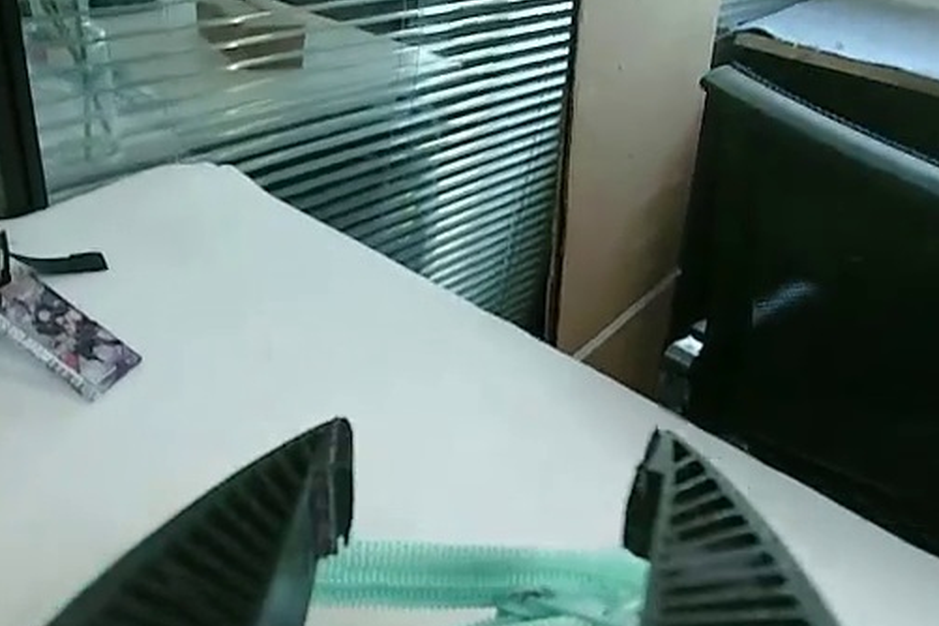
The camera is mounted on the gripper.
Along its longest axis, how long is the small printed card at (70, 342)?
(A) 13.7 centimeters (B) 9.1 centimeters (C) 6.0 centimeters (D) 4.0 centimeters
B

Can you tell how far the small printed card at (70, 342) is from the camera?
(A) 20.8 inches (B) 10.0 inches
A

